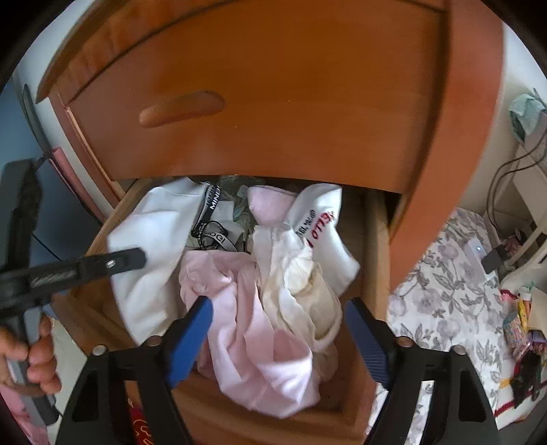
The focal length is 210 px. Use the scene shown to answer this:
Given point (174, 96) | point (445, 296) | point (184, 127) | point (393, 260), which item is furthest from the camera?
point (445, 296)

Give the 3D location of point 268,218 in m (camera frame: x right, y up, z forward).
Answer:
(-0.008, 0.024, 0.222)

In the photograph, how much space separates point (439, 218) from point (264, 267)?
15.8 cm

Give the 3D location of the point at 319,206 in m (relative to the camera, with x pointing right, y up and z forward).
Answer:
(0.040, 0.032, 0.190)

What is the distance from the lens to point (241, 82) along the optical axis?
0.107m

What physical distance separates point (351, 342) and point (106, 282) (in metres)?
0.340

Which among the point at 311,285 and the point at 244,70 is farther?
the point at 311,285

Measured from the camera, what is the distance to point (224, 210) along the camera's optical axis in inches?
9.87

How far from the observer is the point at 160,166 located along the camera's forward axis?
0.191m

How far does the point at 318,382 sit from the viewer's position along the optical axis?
0.145 meters

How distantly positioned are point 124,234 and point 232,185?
151 millimetres

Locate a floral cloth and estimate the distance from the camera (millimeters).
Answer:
(451, 284), 339 millimeters

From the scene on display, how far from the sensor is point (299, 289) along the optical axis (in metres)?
0.169

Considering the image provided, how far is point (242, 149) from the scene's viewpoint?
155mm

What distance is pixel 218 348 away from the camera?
12.1 cm

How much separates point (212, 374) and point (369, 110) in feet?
0.751

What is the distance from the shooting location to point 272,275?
16.4 cm

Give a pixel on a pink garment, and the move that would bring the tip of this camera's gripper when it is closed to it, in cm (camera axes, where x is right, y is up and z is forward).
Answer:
[260,329], offset (-1.3, -2.6, 1.2)

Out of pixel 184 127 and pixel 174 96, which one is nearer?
pixel 174 96
